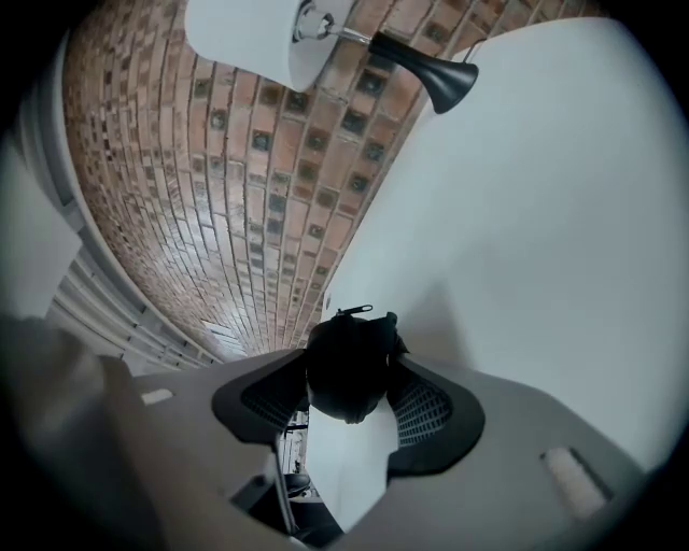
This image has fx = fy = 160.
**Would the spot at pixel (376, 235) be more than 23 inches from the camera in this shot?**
no

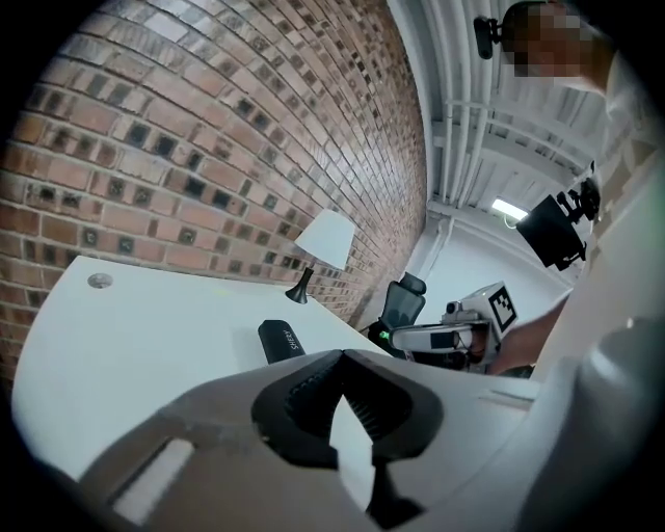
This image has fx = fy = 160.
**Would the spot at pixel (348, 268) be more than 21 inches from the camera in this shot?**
yes

